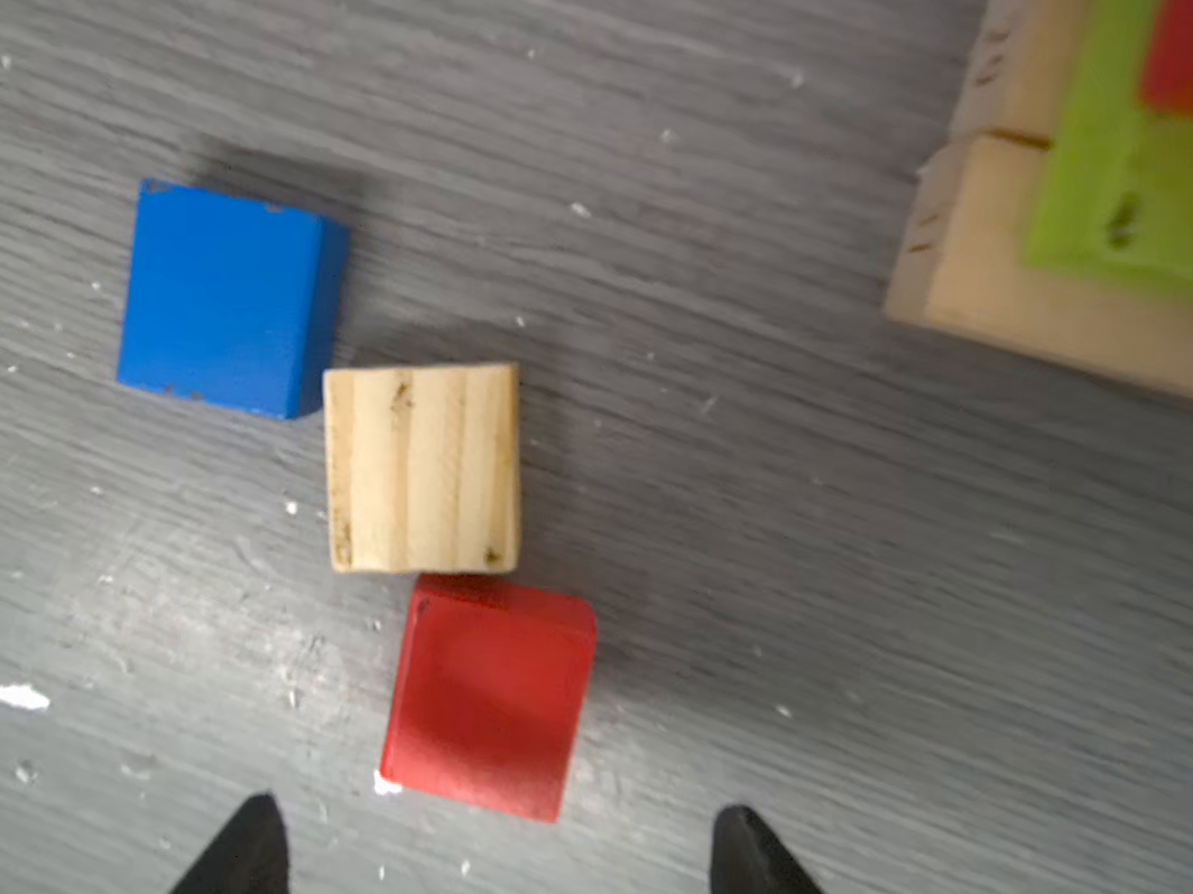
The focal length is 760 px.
Of the tan cube located at (423, 426) or the light blue block located at (236, 277), which one would someone be wrong to call the one on the left in this photo? the tan cube
Which border of the image, left or right, is farther from the light blue block located at (236, 277)? right
